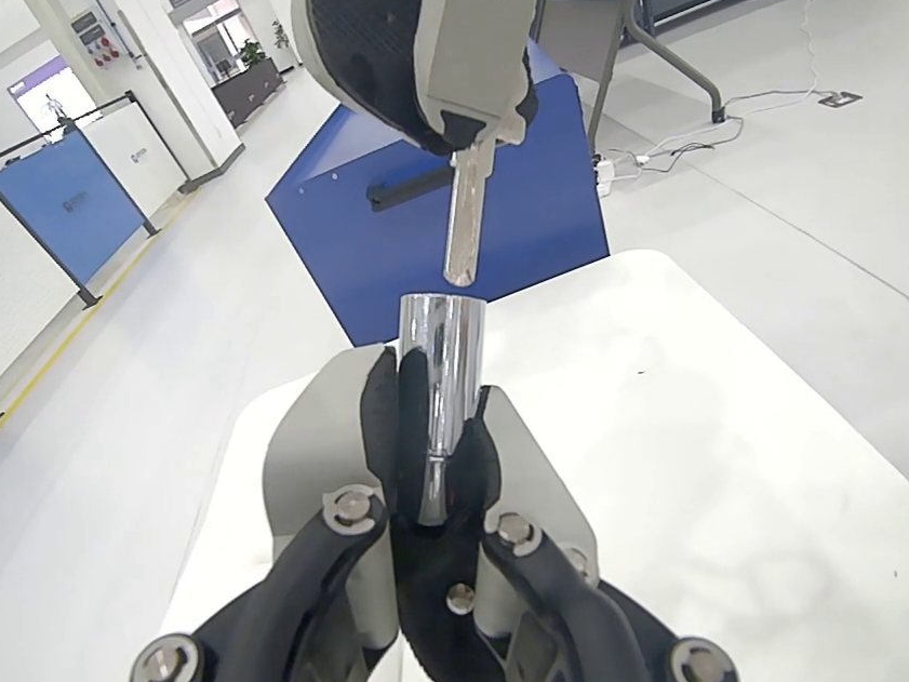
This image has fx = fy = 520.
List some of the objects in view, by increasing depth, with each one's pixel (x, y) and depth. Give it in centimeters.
blue barrier panel: [543, 219], 67.1 cm
white barrier panel: [127, 143], 483.6 cm

